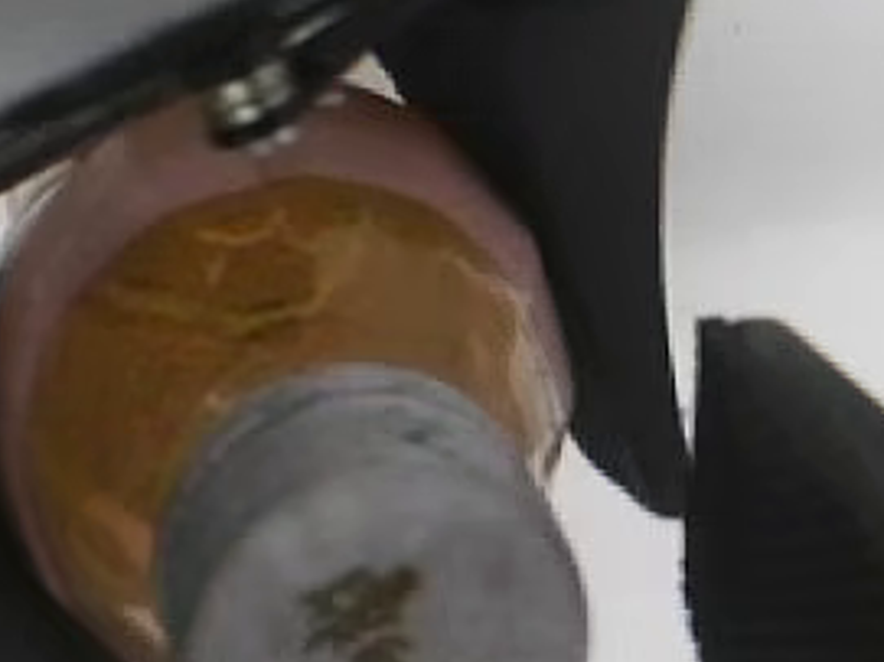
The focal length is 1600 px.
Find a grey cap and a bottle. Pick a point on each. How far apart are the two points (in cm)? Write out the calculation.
Grey cap: pixel (373, 598), depth ~ 10.0 cm
Bottle: pixel (272, 383), depth ~ 11.5 cm
Offset in the image plane ~ 1.3 cm
Depth offset = 11.5 - 10.0 = 1.5 cm
Total distance = sqrt(offset in the image plane**2 + depth offset**2) = sqrt(1.3**2 + 1.5**2) = 2.0 cm
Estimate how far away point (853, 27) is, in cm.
33.5
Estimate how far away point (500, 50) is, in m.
0.15
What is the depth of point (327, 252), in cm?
13.4
